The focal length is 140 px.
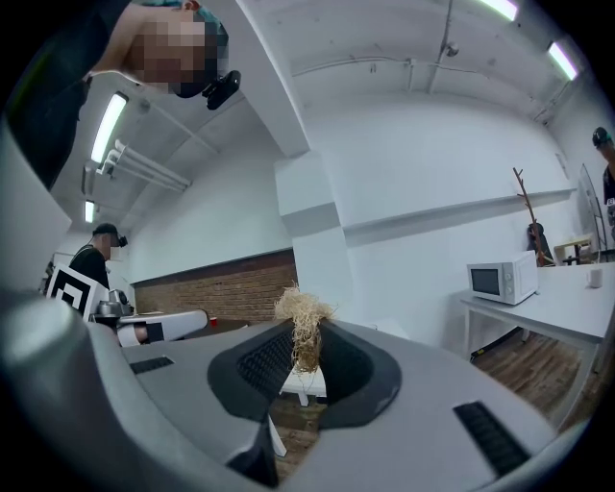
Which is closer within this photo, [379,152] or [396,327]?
[396,327]

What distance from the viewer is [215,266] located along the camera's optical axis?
61.83 inches

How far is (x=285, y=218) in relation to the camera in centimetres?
103.9

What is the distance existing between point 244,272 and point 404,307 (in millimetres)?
1535

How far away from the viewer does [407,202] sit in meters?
0.955

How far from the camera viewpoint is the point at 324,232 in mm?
1079

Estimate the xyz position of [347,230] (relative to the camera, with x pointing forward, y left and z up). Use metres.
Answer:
(1.139, -0.314, 0.127)

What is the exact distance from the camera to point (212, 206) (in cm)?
152.5

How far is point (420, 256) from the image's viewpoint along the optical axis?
3.311 feet

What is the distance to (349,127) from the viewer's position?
116.6cm

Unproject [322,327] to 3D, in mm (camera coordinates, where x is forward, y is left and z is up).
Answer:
(94, -10, -57)

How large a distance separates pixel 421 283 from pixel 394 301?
0.265 metres

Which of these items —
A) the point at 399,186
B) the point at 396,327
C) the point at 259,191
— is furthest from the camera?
the point at 259,191

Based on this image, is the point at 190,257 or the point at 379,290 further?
the point at 190,257

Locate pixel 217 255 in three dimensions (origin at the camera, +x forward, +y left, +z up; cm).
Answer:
(140.8, 97.1, -9.9)

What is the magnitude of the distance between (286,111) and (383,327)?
4.812ft

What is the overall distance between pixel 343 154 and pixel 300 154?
39.2 centimetres

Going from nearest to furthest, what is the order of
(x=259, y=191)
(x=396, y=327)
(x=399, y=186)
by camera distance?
(x=396, y=327) → (x=399, y=186) → (x=259, y=191)

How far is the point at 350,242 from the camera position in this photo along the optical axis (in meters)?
1.185

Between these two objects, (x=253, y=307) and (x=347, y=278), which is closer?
(x=347, y=278)

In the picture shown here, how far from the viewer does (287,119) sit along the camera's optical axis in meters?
0.762

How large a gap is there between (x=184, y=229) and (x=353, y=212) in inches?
84.35

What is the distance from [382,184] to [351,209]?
0.335 m
